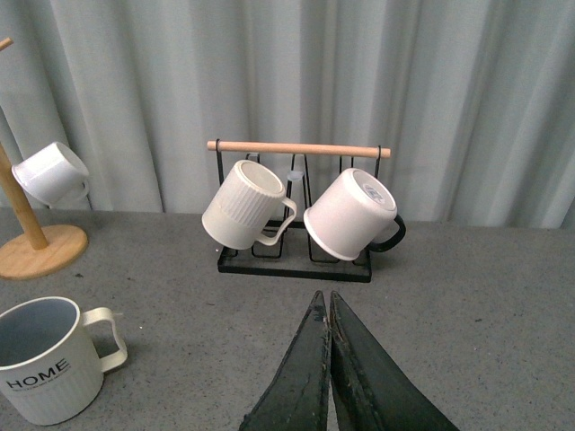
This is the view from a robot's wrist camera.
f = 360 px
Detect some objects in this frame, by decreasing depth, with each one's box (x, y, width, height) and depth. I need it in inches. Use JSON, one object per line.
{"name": "gray curtain", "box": [0, 0, 575, 228], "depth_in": 22.1}
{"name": "black metal mug rack", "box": [208, 139, 197, 144], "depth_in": 22.0}
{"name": "wooden mug tree", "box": [0, 143, 88, 136], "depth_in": 21.9}
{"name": "white mug", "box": [12, 142, 77, 65], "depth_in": 19.4}
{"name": "white mug", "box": [202, 160, 95, 90], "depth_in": 17.8}
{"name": "white mug", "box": [304, 168, 101, 93], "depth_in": 16.7}
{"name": "white mug", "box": [0, 296, 128, 130], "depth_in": 11.9}

